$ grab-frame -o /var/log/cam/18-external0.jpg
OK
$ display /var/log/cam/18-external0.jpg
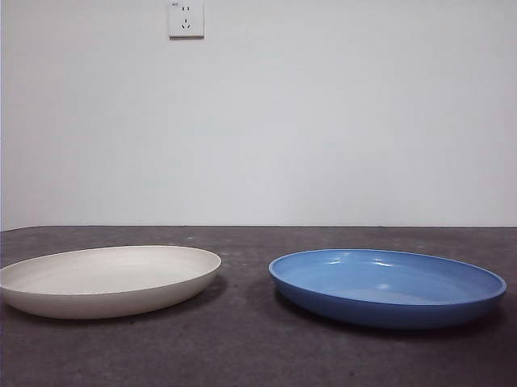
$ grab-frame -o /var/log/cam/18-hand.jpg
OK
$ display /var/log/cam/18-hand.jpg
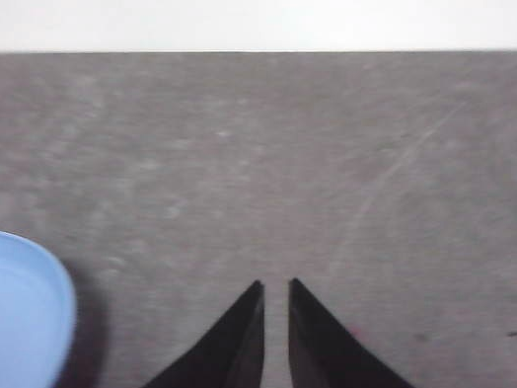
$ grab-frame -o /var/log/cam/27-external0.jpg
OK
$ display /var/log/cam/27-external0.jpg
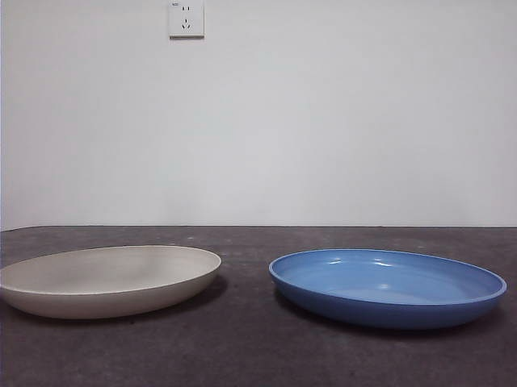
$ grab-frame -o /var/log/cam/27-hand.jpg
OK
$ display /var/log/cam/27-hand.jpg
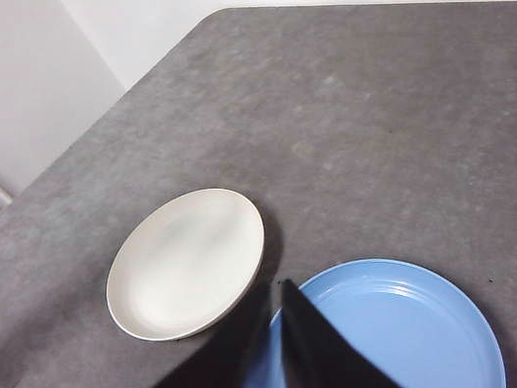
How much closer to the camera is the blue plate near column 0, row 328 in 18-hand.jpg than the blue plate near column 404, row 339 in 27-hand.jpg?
12.8 centimeters
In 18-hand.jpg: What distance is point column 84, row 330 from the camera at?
26.1 centimeters
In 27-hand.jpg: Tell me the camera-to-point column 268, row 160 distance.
61.0 centimeters
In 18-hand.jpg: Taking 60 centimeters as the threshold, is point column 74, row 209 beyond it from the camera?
no
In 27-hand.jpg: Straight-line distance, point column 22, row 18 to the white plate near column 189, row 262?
111.4 centimeters
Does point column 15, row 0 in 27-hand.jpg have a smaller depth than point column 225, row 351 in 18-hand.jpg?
no
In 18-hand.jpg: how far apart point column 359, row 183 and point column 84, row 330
23.9 centimeters
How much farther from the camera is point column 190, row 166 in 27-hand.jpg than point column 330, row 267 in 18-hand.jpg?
36.8 centimeters
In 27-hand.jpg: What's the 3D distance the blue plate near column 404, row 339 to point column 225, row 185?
31.6 centimeters
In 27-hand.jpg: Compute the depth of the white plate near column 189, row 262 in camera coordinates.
54.0 centimeters
